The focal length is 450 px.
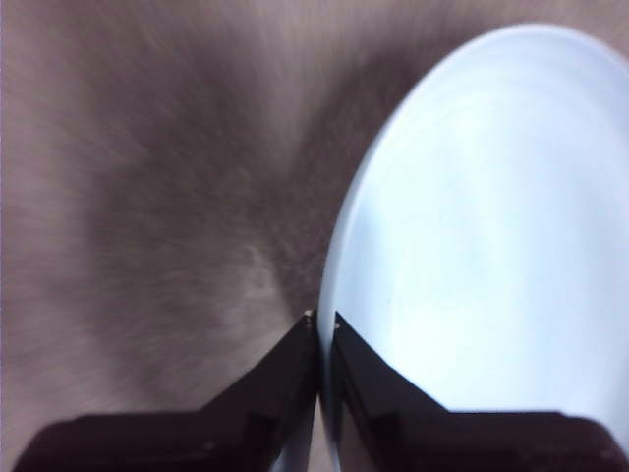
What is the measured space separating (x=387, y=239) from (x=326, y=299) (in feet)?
0.17

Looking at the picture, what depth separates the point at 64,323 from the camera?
0.18m

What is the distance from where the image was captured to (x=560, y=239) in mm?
204

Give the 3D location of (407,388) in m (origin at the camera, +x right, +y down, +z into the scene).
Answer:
(0.017, 0.029, 0.087)

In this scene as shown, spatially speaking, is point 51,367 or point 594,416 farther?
point 594,416

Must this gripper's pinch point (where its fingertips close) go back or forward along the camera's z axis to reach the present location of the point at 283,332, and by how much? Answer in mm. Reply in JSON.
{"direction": "forward", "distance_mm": 67}

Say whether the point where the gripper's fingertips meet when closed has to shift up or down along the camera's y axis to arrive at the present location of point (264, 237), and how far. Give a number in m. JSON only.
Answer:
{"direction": "up", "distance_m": 0.027}

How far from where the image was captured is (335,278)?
0.388ft

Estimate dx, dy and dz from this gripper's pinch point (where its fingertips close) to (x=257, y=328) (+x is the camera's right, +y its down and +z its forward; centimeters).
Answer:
(-2.8, 1.4, 6.5)

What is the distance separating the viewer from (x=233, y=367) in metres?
0.20

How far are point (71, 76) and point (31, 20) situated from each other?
0.03 metres

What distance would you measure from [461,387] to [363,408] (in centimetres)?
11.6

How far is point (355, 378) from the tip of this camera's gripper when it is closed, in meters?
0.04

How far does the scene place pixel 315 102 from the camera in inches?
8.22

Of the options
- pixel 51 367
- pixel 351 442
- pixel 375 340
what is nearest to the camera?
pixel 351 442

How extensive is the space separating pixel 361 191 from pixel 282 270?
0.280 feet

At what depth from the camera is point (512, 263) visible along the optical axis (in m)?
0.19

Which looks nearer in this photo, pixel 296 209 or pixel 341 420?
pixel 341 420

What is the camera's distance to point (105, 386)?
18.6 cm

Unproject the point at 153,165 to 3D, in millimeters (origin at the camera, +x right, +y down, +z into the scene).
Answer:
(-73, -31, 195)

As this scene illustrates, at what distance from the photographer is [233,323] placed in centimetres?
19.6

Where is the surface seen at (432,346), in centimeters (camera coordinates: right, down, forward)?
(4.3, 4.3, 17.4)

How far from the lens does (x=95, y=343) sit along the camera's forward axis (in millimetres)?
186

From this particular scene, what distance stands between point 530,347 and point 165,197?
173 mm

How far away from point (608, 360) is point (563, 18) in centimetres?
17.6

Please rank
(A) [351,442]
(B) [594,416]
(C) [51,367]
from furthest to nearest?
(B) [594,416] → (C) [51,367] → (A) [351,442]
